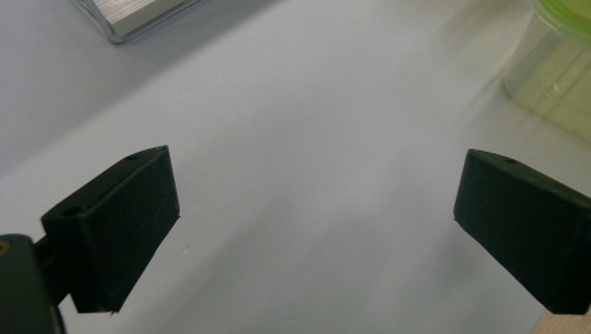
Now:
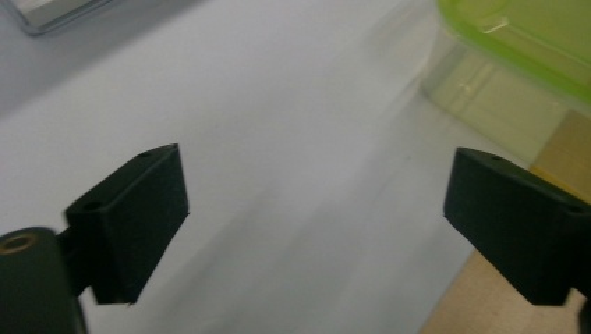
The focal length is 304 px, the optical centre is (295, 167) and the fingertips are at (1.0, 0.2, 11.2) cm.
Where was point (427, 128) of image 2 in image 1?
[510, 131]
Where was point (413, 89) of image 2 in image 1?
[491, 90]
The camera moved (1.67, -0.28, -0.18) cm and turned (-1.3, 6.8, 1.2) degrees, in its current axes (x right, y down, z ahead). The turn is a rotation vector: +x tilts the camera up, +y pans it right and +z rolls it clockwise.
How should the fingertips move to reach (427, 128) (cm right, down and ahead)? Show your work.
In image 1: (510, 131)
Lens distortion: small
Without the rotation = (510, 131) rotated by (1.3, -6.8, -1.2) degrees = (460, 123)
Shift in x = 460 - 427 = 33 px
Pixels from centre = 460 - 295 = 165 px
Depth = (focal length * move right - pixels from centre * move ahead) / shift = (304 * 1.67 - 165 * (-0.18)) / 33 = (507.68 - (-29.7)) / 33 = 537.38 / 33 = 16.3 cm
Right of the camera = (x - centre x) * depth / focal length = (427 - 295) * 16.3 / 304 = 7.1 cm
Down from the camera = (y - centre y) * depth / focal length = (128 - 167) * 16.3 / 304 = -2.1 cm
From the fingertips = (right, down, depth) - fingertips = (7.1, -2.1, 16.3) - (1.0, 0.2, 11.2) = (6.1, -2.3, 5.1) cm
Is that point where the fingertips would close? no
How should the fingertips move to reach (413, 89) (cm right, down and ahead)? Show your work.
In image 1: (491, 90)
Lens distortion: small
Without the rotation = (491, 90) rotated by (1.3, -6.8, -1.2) degrees = (443, 84)
Shift in x = 443 - 413 = 30 px
Pixels from centre = 443 - 295 = 148 px
Depth = (focal length * move right - pixels from centre * move ahead) / shift = (304 * 1.67 - 148 * (-0.18)) / 30 = (507.68 - (-26.64)) / 30 = 534.32 / 30 = 17.8 cm
Right of the camera = (x - centre x) * depth / focal length = (413 - 295) * 17.8 / 304 = 6.9 cm
Down from the camera = (y - centre y) * depth / focal length = (89 - 167) * 17.8 / 304 = -4.6 cm
From the fingertips = (right, down, depth) - fingertips = (6.9, -4.6, 17.8) - (1.0, 0.2, 11.2) = (5.9, -4.8, 6.6) cm
Is that point where the fingertips would close? no
